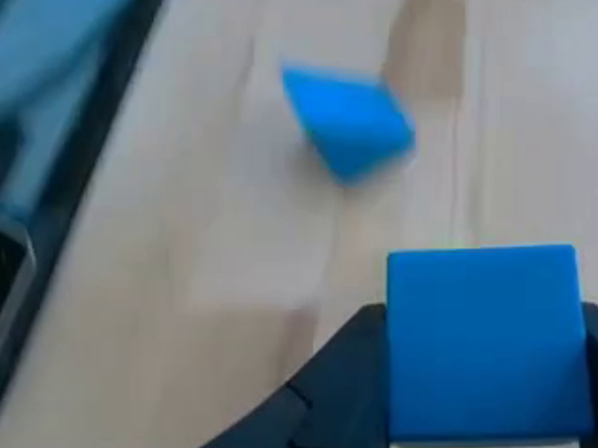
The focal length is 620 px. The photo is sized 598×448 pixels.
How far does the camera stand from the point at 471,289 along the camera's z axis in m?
0.092

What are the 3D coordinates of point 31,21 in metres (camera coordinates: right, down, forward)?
(-0.122, -0.094, 0.314)

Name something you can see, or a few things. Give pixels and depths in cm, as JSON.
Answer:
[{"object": "blue block", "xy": [485, 346], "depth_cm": 8.8}]

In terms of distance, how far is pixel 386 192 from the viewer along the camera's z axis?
0.612 feet

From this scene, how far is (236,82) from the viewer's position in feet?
0.785

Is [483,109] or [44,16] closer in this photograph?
[483,109]

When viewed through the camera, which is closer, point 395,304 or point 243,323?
point 395,304

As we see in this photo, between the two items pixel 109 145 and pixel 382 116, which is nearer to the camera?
pixel 382 116

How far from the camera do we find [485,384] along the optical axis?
0.086 metres

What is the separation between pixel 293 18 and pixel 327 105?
0.265ft

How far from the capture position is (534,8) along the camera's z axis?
206mm

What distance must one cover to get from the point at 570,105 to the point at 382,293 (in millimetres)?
83

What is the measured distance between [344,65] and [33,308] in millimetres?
129

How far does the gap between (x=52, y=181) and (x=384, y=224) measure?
0.419 ft

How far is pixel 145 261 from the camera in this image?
0.678 ft

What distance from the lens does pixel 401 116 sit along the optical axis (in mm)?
197

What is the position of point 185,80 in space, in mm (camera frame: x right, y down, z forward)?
(-42, -55, 250)

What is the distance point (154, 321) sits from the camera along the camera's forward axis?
7.58 inches
